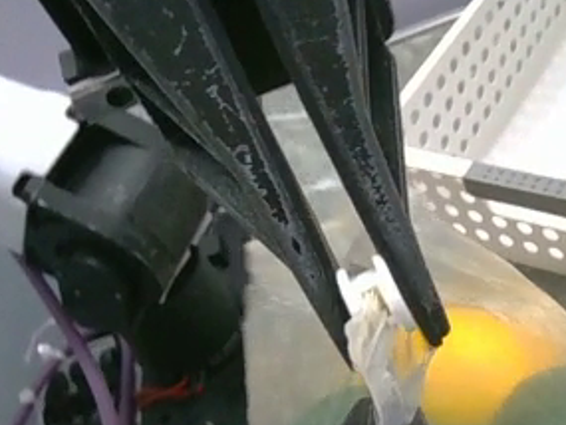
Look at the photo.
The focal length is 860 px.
camera-to-point at (453, 199) distance (cm) ... 44
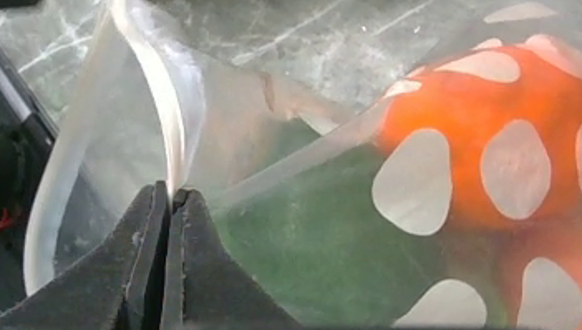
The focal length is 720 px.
camera-to-point at (27, 171) distance (cm) ... 47
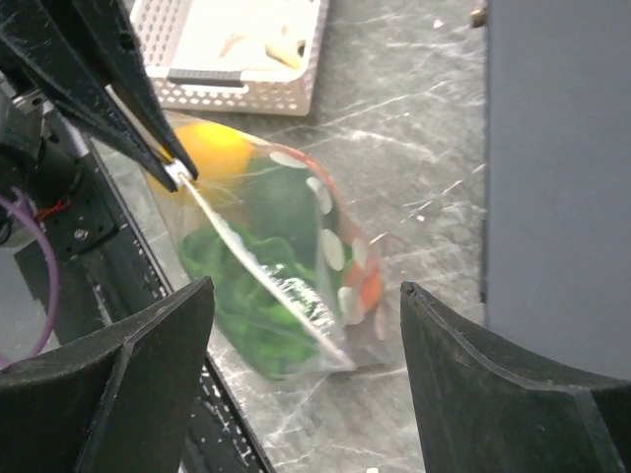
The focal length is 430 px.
camera-to-point at (2, 321) distance (cm) ... 46
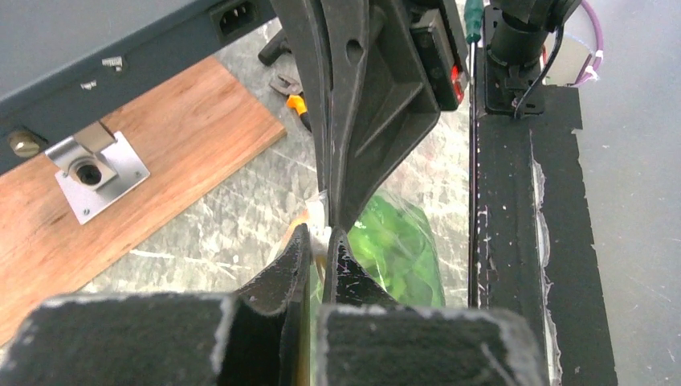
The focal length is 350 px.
camera-to-point at (101, 223) distance (cm) ... 42
